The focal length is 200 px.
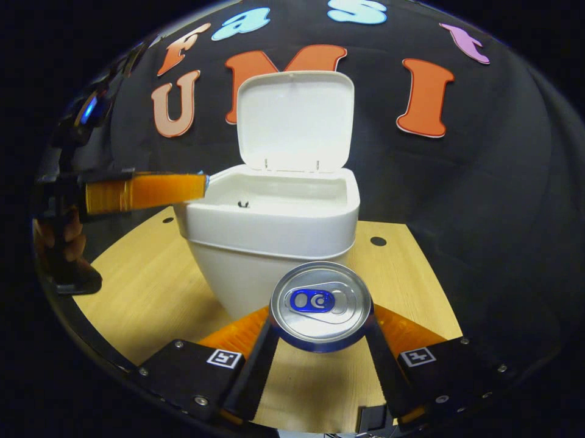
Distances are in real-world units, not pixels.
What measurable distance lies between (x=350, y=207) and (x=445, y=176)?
53.5 cm

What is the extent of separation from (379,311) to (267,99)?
0.347 meters

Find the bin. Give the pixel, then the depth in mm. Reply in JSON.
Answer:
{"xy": [268, 234], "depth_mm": 161}

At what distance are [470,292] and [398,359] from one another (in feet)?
2.464

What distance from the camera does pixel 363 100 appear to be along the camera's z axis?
392mm

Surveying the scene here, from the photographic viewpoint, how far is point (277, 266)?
0.181 metres

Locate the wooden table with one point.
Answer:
[128,286]

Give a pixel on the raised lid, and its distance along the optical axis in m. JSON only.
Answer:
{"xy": [292, 118], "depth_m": 0.271}

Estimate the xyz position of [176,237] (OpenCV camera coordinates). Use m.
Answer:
(-0.421, 0.070, 0.607)

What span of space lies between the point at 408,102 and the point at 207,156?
26.53 inches

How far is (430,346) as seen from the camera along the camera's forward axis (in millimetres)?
53

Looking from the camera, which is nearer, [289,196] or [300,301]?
[300,301]

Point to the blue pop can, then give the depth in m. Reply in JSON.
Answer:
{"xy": [320, 304], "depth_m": 0.105}

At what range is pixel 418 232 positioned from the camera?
2.020 feet

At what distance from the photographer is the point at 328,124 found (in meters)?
0.261

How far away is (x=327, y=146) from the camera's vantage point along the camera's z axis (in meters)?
0.280

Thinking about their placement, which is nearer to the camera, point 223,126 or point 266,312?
point 266,312

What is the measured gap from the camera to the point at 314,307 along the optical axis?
0.104 metres

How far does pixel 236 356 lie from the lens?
0.067 m

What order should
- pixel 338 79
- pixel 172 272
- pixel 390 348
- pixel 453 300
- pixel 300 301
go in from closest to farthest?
pixel 390 348 → pixel 300 301 → pixel 338 79 → pixel 172 272 → pixel 453 300

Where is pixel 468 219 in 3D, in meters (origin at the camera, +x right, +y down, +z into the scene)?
(0.593, -0.005, 0.458)
